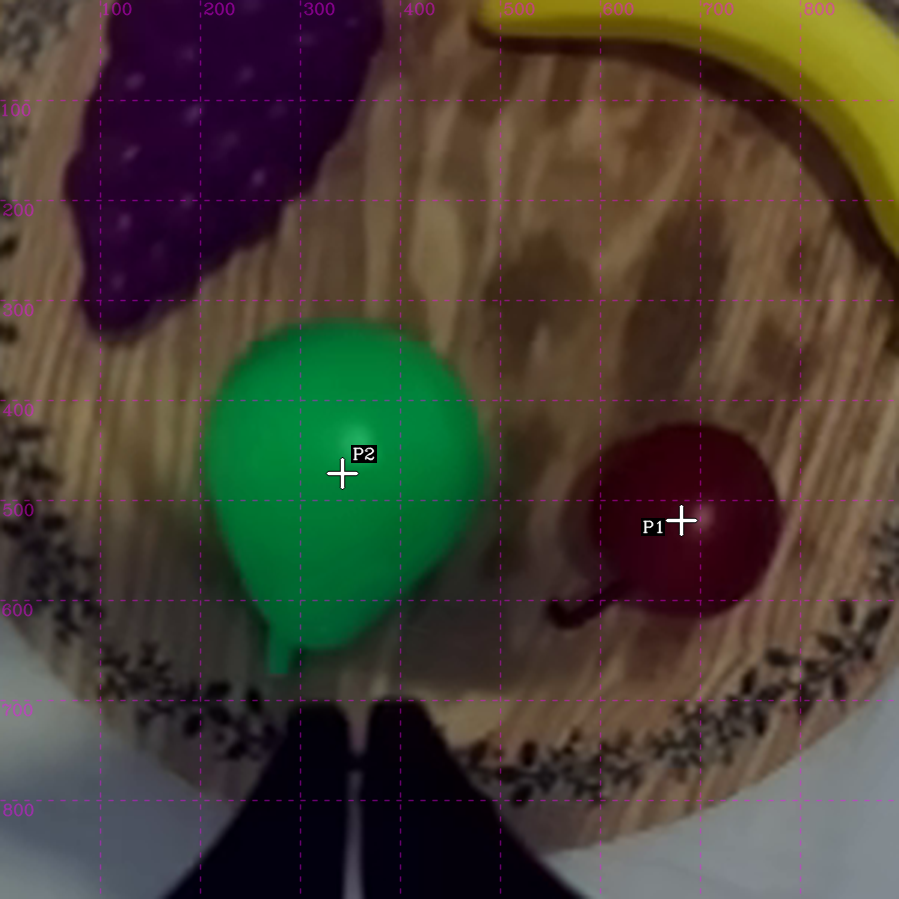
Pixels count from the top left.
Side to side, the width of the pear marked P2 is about 0.068 m.
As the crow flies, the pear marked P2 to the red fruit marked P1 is 0.086 m.
